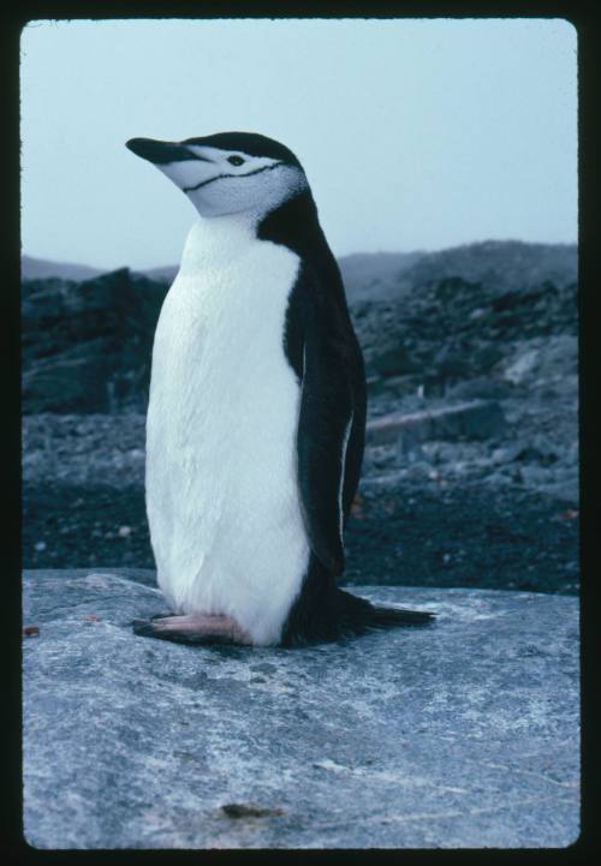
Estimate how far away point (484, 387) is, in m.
6.301
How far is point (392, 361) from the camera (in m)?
7.055
